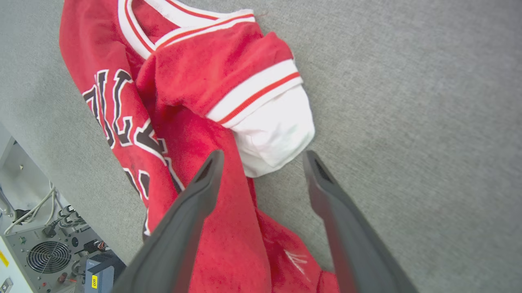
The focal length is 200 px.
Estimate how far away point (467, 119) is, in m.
0.134
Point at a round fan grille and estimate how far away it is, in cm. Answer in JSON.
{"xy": [49, 256], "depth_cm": 57.1}
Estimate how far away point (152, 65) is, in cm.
14.3
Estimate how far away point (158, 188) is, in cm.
11.5
